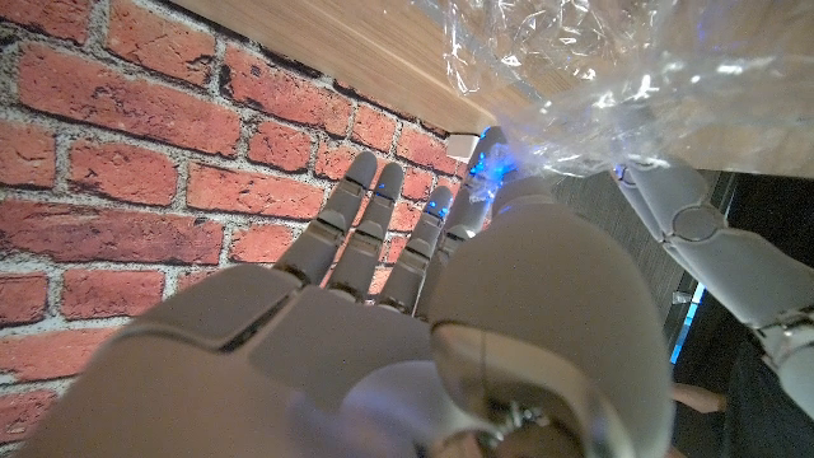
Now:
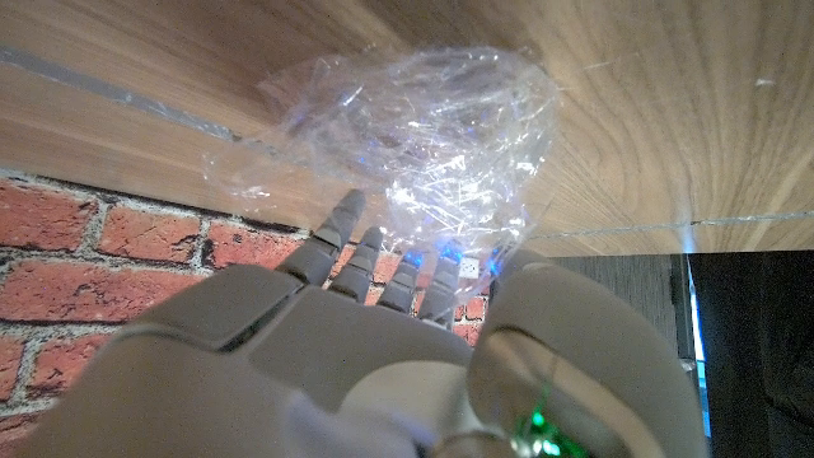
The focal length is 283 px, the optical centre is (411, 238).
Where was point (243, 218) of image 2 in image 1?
[261, 46]
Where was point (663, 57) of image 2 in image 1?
out of view
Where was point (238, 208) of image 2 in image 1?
[255, 31]
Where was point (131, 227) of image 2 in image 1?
[140, 29]
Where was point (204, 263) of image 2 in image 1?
[222, 92]
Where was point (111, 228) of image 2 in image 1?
[118, 25]
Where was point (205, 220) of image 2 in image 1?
[220, 40]
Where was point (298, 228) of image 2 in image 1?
[321, 73]
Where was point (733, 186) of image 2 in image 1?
out of view
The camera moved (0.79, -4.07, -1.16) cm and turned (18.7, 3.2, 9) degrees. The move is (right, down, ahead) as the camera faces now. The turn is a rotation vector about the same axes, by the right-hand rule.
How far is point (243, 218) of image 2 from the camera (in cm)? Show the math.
Match in image 1: (261, 46)
Lens distortion: small, but non-square pixels can throw off triangulation
Depth ≈ 42.3 cm
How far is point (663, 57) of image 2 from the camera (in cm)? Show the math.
Match in image 1: out of view, so can't triangulate
Depth ≈ 10.1 cm
